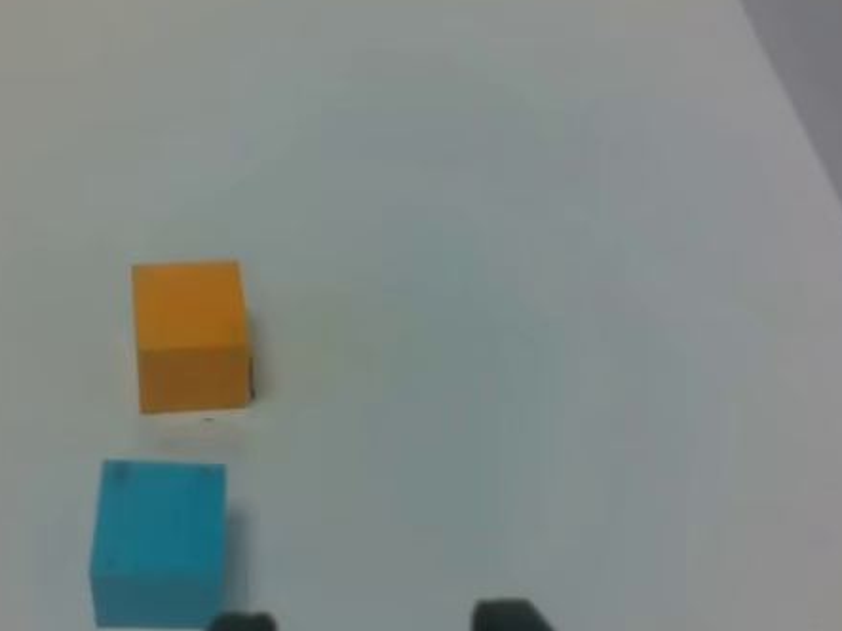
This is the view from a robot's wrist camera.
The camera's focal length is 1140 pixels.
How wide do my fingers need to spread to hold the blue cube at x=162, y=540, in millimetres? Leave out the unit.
40
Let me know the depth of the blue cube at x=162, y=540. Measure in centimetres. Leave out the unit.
35.8
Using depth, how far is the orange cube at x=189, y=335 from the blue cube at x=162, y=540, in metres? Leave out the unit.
0.081
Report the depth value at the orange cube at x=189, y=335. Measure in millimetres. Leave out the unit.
404
